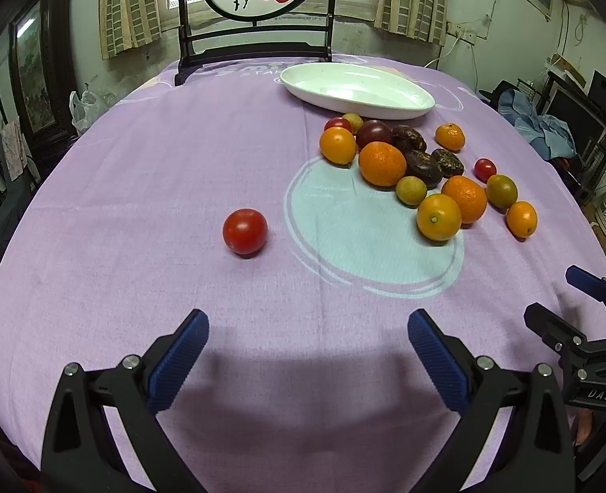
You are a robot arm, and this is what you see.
The 3D distance between pixel (348, 107) and pixel (369, 38) comes to 996 mm.
Between pixel (369, 38) and pixel (348, 107), the one that lies farther from the camera is pixel (369, 38).
Of the two, pixel (230, 207) and pixel (138, 367), the farther is pixel (230, 207).
The depth of pixel (247, 335) is 133 mm.
The distance from pixel (377, 350) to pixel (138, 367) is 120 mm.
